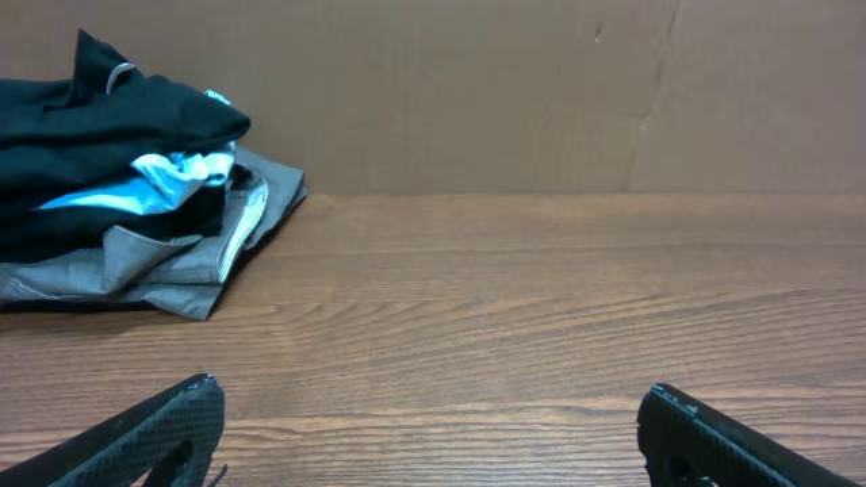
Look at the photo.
### How far does the TCP still need to travel forward to reach the level of the cloth @ 149,194 (centimetres)?
24.1

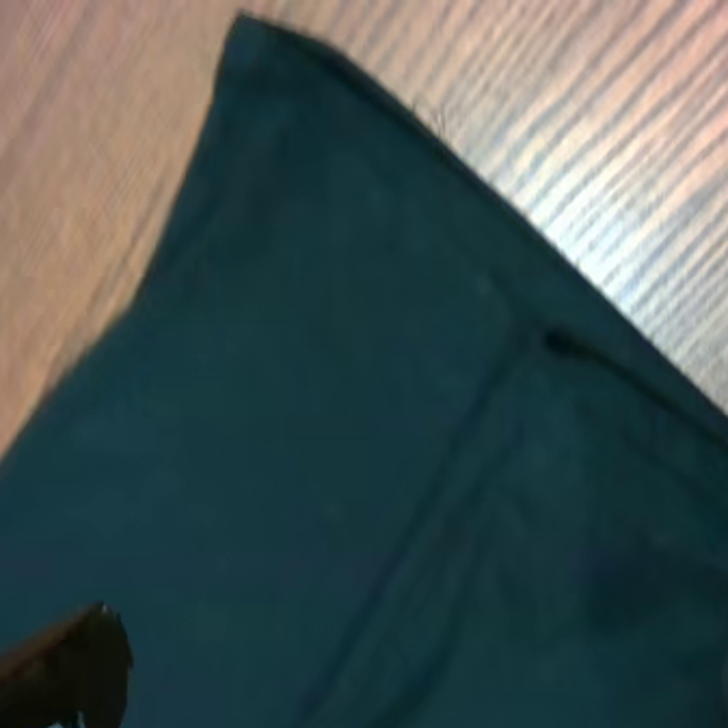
### How far does the TCP still need to travel forward to reach the level of the cloth @ 424,526 (centimetres)?
16.5

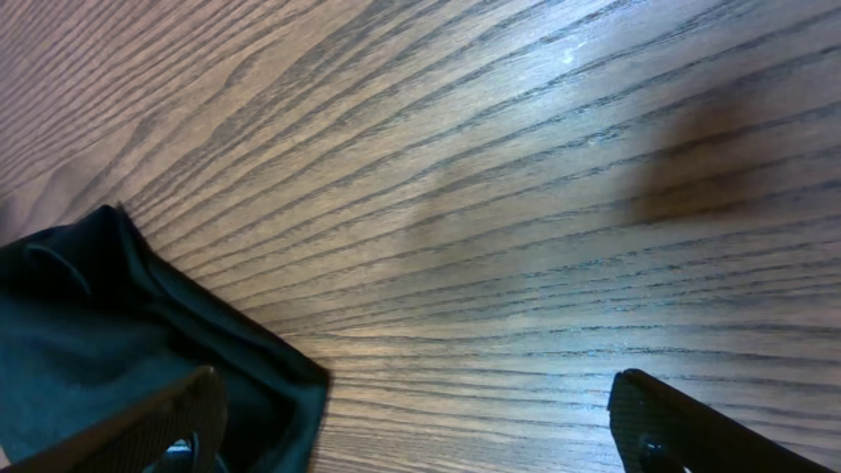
### How far does the TCP still need to travel forward to reach the level of the cloth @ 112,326 (centimetres)?
11.3

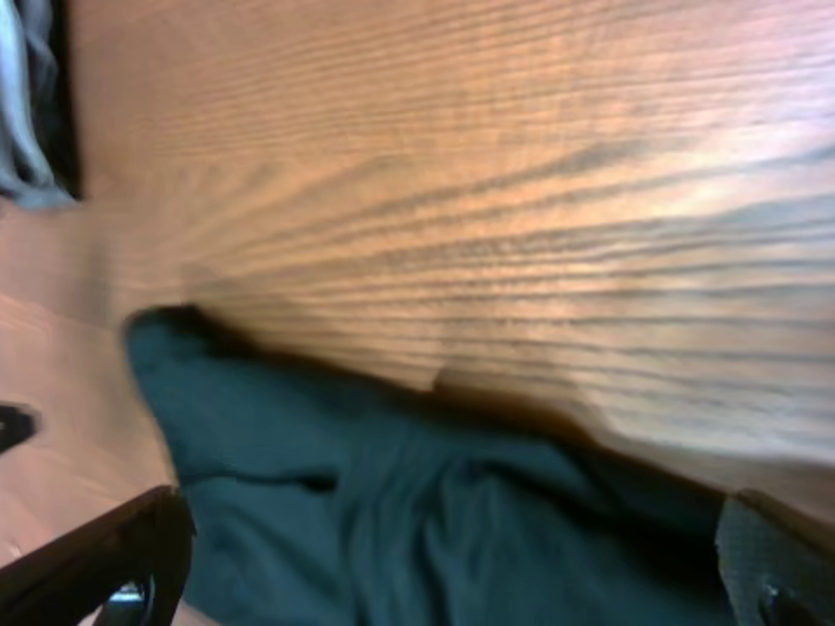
### How far does the TCP still need to travel forward to reach the level of the cloth @ 387,519 (centimetres)?
11.0

